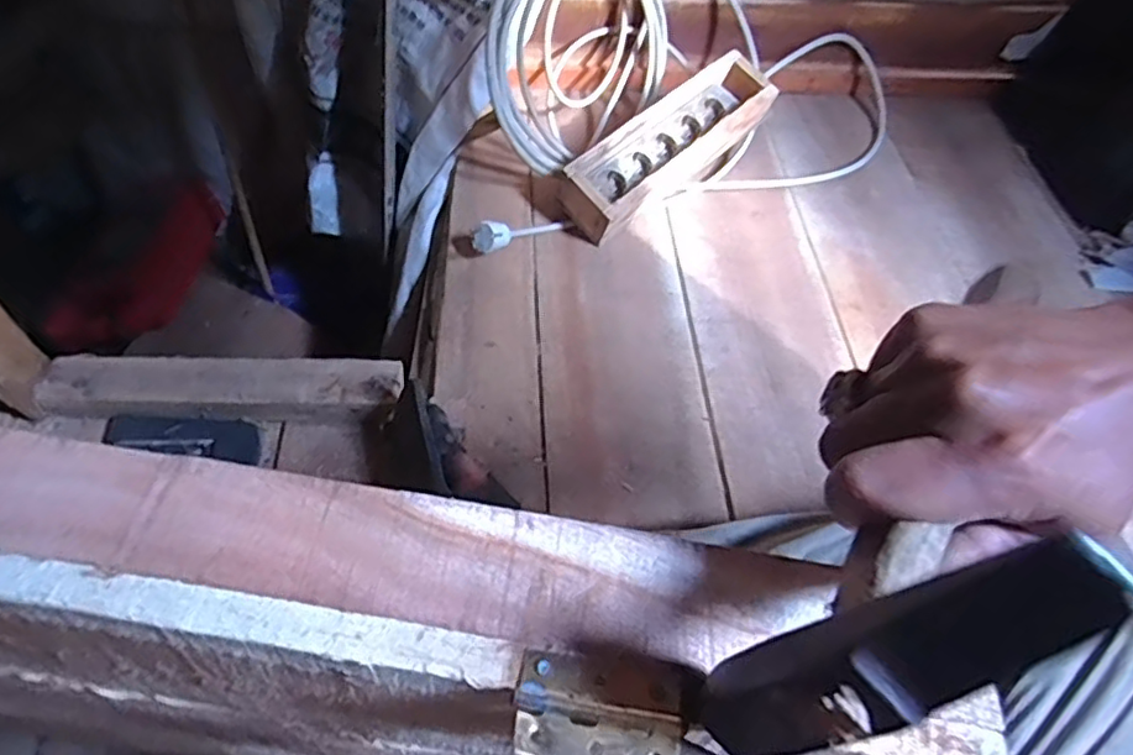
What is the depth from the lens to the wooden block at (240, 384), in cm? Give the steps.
Edge pixels: (36, 386), (401, 391)
Actual size parallel to the image plane ≈ 36.9 cm
Apparent size = sqrt((401 - 36)^2 + (391 - 386)^2) = 365 px
Focal length ≈ 720 px
Distance = focal length * actual size / apparent size = 720 * 36.9 / 365 = 72.8 cm
